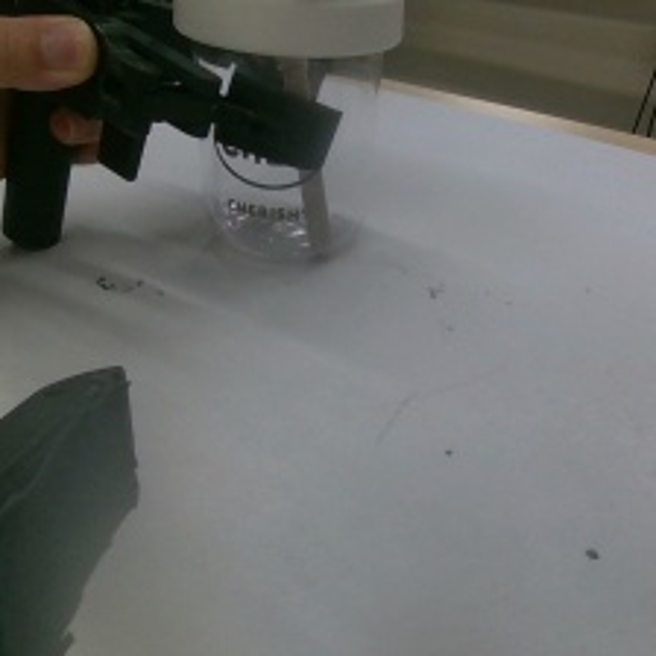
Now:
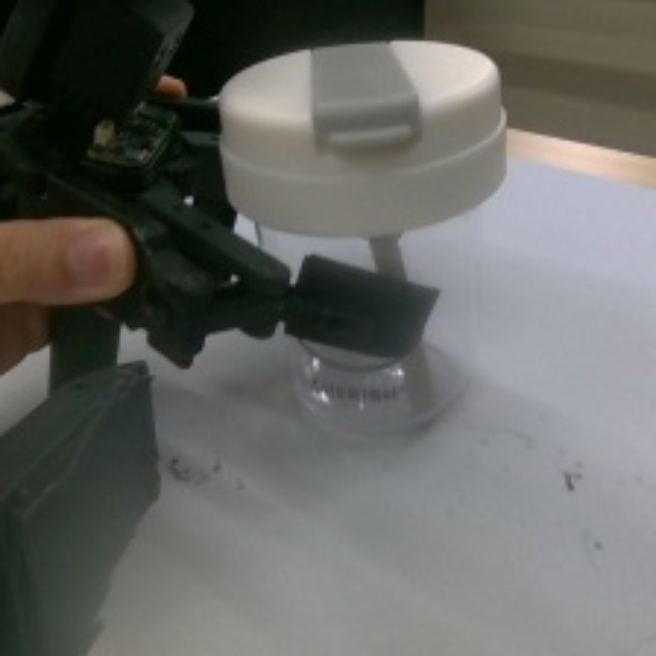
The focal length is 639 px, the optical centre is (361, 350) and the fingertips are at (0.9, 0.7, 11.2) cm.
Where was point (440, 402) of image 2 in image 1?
[335, 242]
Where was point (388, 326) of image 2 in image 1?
[300, 134]
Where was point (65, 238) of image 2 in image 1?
[38, 28]
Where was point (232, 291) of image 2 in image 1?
[175, 88]
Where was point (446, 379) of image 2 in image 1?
[339, 226]
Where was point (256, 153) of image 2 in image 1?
out of view
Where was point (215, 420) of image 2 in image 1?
[141, 251]
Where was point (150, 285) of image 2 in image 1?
[108, 73]
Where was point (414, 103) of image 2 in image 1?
out of view
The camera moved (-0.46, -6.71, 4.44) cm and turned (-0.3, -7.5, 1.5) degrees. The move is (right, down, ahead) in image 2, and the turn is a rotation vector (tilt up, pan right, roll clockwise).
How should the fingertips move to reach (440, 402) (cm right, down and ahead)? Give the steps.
In image 1: (335, 242)
Lens distortion: small
Without the rotation = (335, 242) rotated by (0.3, 7.5, -1.5) degrees = (416, 238)
Shift in y = 238 − 402 = -164 px
Pixels from centre = 238 − 350 = -112 px
Depth = (focal length × move down − pixels from centre × move ahead) / shift = (639 × (-6.71) − (-112) × 4.44) / (-164) = (-4287.69 − (-497.28)) / (-164) = -3790.41 / (-164) = 23.1 cm
Right of the camera = (x − centre x) × depth / focal length = (440 − 361) × 23.1 / 639 = 2.9 cm
Down from the camera = (y − centre y) × depth / focal length = (402 − 350) × 23.1 / 639 = 1.9 cm
Offset = (right, down, depth) − fingertips = (2.9, 1.9, 23.1) − (0.9, 0.7, 11.2) = (2.0, 1.2, 11.9) cm
Would closing now pinch that exact spot? no
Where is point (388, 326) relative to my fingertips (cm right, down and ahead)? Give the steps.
In image 1: (300, 134)
Lens distortion: small
Without the rotation = (300, 134) rotated by (0.3, 7.5, -1.5) degrees = (378, 132)
Shift in y = 132 − 326 = -194 px
Pixels from centre = 132 − 350 = -218 px
Depth = (focal length × move down − pixels from centre × move ahead) / shift = (639 × (-6.71) − (-218) × 4.44) / (-194) = (-4287.69 − (-967.92)) / (-194) = -3319.77 / (-194) = 17.1 cm
Right of the camera = (x − centre x) × depth / focal length = (388 − 361) × 17.1 / 639 = 0.7 cm
Down from the camera = (y − centre y) × depth / focal length = (326 − 350) × 17.1 / 639 = -0.6 cm
Offset = (right, down, depth) − fingertips = (0.7, -0.6, 17.1) − (0.9, 0.7, 11.2) = (-0.2, -1.3, 5.9) cm
Would closing now pinch that exact spot? no
